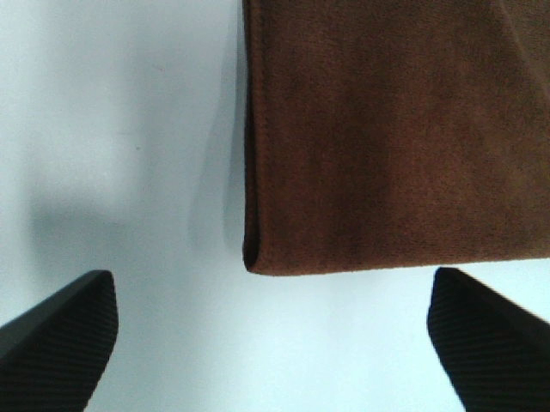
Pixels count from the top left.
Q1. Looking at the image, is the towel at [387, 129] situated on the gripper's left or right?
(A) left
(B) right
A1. (B) right

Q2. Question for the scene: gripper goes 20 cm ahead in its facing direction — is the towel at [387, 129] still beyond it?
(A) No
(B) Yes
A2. (A) No

